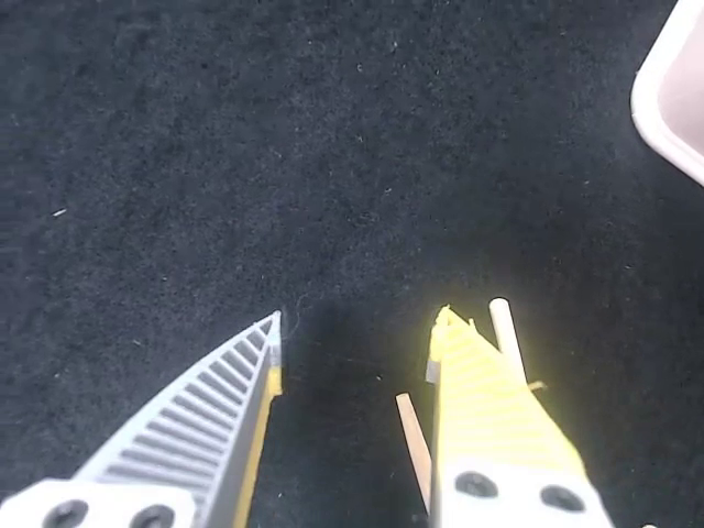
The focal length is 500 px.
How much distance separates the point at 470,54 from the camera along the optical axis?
15.9 centimetres

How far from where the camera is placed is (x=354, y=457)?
149mm

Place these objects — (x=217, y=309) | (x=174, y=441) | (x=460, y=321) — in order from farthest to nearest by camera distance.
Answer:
(x=217, y=309) > (x=460, y=321) > (x=174, y=441)

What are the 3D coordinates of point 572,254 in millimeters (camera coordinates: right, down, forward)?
(75, -1, 161)

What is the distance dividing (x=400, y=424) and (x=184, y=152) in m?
0.103

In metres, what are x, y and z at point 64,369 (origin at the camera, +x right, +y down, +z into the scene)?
(-0.076, 0.031, 0.139)

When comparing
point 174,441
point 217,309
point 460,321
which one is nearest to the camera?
point 174,441

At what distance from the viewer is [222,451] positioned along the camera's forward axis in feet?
0.266

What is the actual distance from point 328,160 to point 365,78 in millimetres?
28

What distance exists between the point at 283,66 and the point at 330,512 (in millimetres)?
133

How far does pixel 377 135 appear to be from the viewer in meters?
0.154

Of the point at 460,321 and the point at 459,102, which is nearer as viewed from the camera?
the point at 460,321

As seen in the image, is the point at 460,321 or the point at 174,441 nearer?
the point at 174,441

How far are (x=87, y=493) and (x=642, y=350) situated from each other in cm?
16.3

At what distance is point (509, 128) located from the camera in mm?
160

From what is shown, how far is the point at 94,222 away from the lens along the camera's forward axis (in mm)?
142

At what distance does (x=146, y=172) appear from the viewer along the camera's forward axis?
0.144 m

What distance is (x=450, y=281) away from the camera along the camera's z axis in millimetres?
155

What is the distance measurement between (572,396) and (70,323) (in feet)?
0.498

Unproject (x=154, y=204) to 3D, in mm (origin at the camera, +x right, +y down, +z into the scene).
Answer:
(-53, -15, 144)

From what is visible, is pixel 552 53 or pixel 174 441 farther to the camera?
pixel 552 53

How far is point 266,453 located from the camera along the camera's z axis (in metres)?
0.146

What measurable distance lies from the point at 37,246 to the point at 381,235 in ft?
0.319
